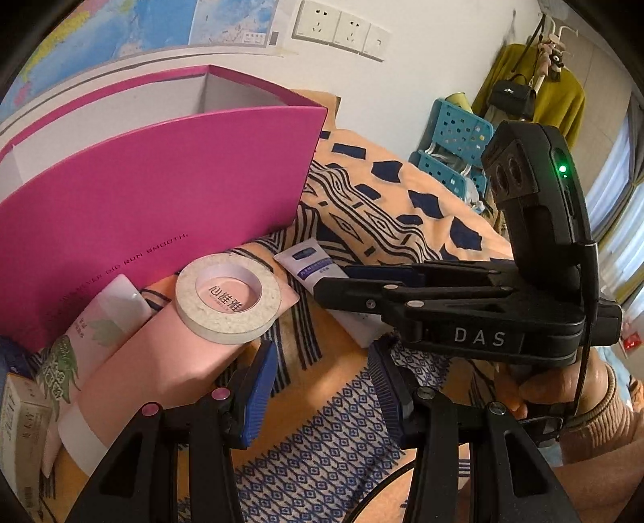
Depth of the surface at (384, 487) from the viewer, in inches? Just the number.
3.9
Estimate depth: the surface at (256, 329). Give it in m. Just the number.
0.117
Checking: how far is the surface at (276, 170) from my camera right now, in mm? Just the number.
148
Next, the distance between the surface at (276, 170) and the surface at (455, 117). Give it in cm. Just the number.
78.6
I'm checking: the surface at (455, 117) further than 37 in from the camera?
No
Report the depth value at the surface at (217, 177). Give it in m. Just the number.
0.121
